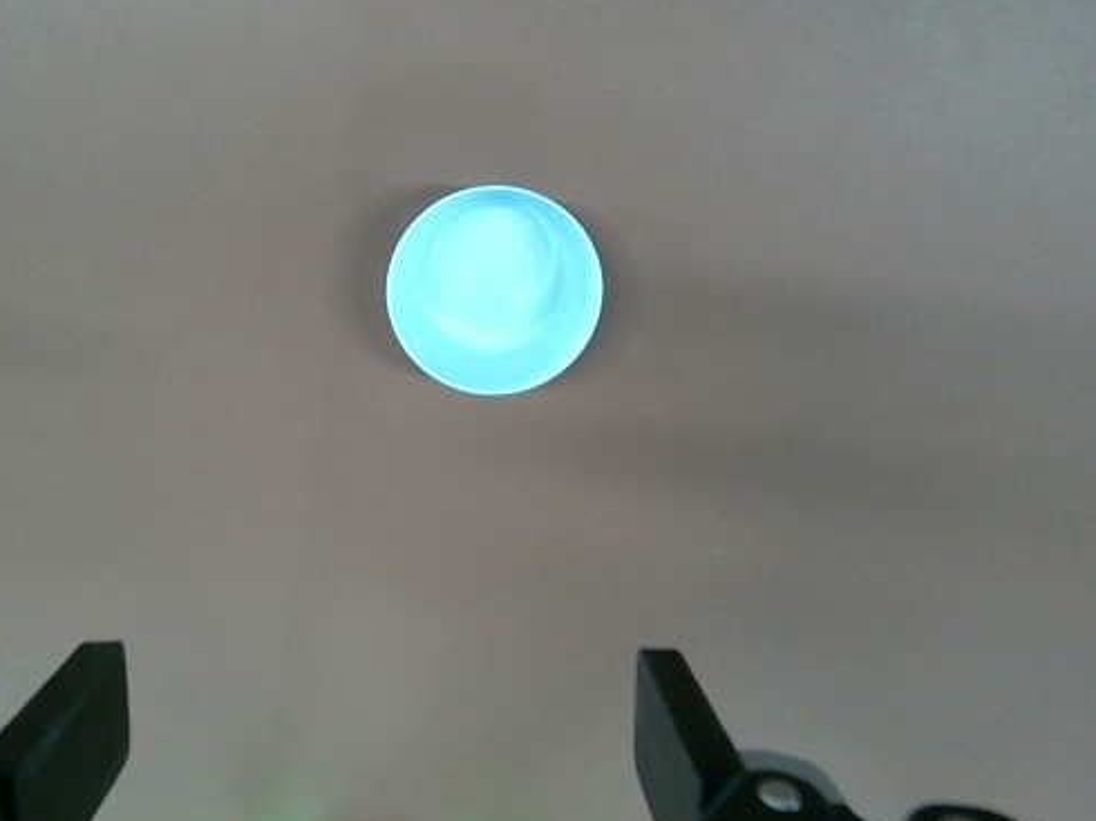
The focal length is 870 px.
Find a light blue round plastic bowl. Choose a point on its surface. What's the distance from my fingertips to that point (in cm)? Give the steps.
Where the fingertips would meet: at (389, 667), depth ≈ 16.4 cm
Light blue round plastic bowl: at (493, 280), depth ≈ 52.0 cm
Forward = object depth - fingertip depth = 52.0 - 16.4 = 35.6 cm
Right of the fingertips ≈ 3.9 cm
Down from the fingertips ≈ -10.3 cm
Straight-line distance = √(forward² + right² + down²) = √(35.6² + 3.9² + (-10.3)²) = 37.3 cm
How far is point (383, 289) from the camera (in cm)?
52.4
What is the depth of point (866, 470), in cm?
55.7
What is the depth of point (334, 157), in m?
0.499
